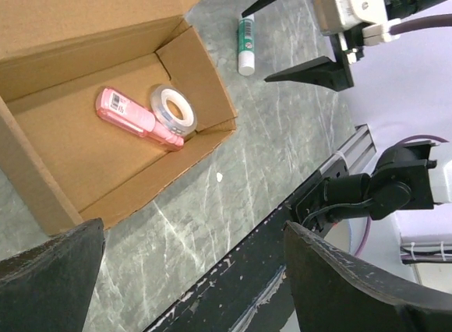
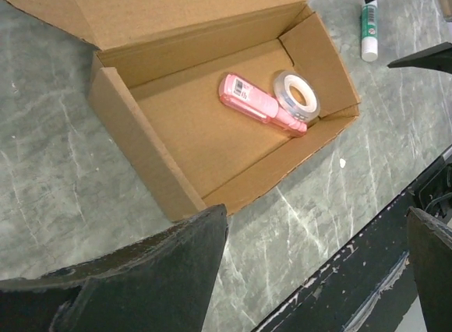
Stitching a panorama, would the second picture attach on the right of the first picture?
No.

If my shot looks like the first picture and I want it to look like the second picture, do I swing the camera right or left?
Left.

